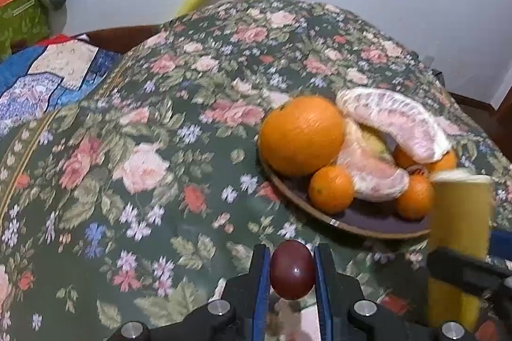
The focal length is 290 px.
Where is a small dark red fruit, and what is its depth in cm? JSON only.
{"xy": [292, 270], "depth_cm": 10.8}
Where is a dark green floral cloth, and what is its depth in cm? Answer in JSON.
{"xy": [130, 183], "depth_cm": 18.4}
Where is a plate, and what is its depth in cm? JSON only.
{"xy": [368, 223], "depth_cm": 21.6}
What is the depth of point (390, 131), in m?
0.236
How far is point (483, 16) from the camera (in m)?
1.352
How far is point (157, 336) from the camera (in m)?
0.066
